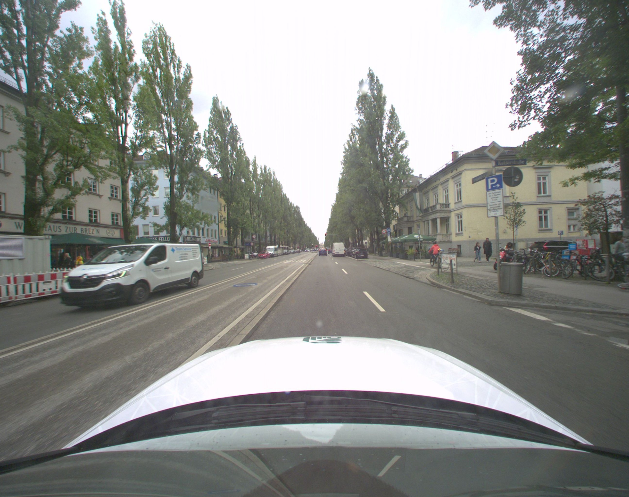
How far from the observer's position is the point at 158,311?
18.7 feet

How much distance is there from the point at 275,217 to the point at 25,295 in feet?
202

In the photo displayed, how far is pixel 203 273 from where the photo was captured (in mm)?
11255

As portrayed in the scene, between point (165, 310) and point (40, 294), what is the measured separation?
781cm

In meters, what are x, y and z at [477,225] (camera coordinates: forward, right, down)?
(25.82, 17.43, -2.34)

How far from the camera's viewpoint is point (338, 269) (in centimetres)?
1722

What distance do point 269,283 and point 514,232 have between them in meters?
28.4

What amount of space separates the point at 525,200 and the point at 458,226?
6.94 m

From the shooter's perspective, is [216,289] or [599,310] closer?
[599,310]

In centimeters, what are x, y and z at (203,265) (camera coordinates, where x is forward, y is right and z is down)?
(1122, -551, 87)

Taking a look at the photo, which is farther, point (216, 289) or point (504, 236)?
point (504, 236)

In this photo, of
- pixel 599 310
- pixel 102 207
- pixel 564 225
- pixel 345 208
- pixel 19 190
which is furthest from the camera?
pixel 345 208

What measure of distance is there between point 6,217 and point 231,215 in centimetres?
2592

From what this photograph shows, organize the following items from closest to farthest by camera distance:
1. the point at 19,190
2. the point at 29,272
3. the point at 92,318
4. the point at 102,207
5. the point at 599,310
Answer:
the point at 599,310
the point at 92,318
the point at 29,272
the point at 19,190
the point at 102,207

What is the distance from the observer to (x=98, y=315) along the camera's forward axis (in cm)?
619

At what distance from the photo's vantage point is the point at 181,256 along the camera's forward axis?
956cm

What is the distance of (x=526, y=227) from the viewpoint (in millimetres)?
25739

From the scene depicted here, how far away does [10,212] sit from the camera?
16947mm

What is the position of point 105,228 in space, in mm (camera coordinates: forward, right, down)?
(24337, -22046, -1894)

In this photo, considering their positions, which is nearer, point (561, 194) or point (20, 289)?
point (20, 289)

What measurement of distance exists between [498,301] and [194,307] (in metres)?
7.77

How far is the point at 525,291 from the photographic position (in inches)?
275

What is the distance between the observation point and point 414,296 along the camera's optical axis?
7160mm
